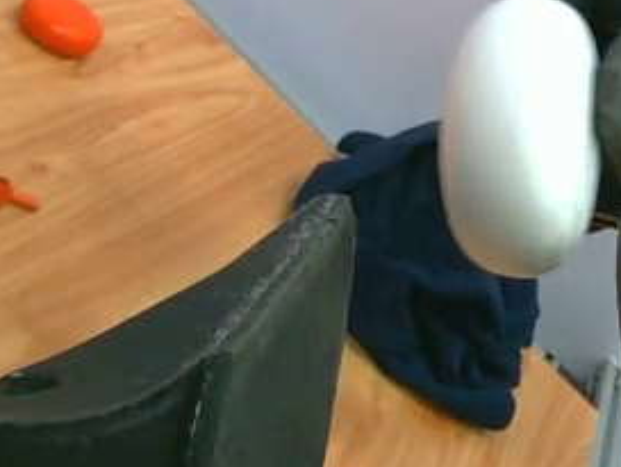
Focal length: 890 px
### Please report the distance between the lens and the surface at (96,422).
The depth is 2.6in.

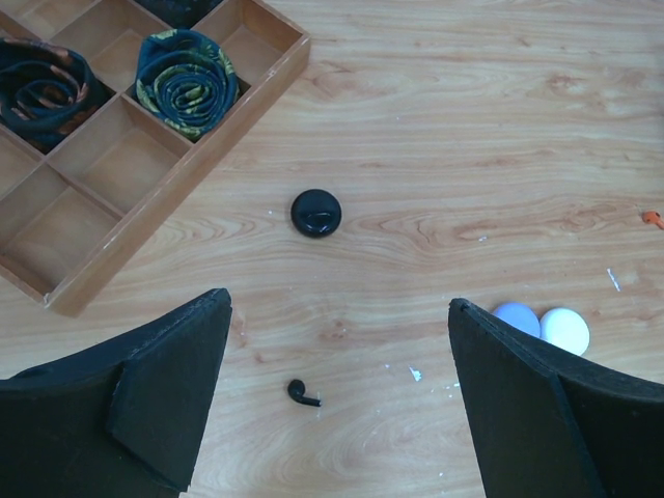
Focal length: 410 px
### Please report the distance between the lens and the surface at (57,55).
The depth is 13.0in.

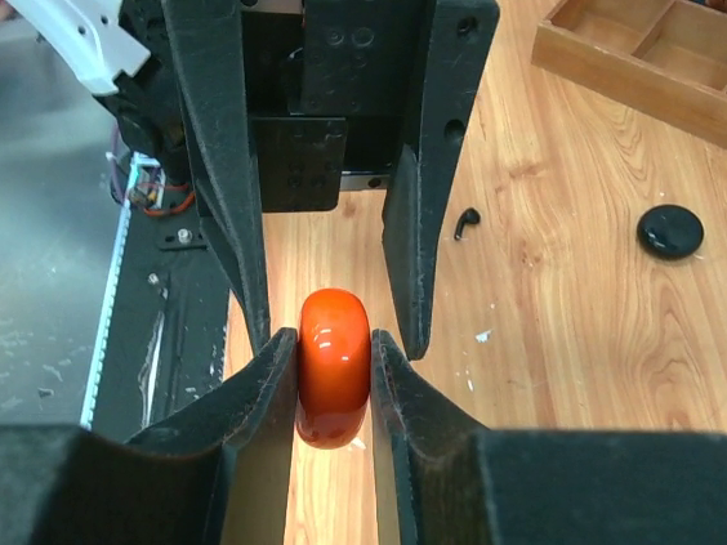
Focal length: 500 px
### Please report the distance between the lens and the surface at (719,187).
The depth is 17.3in.

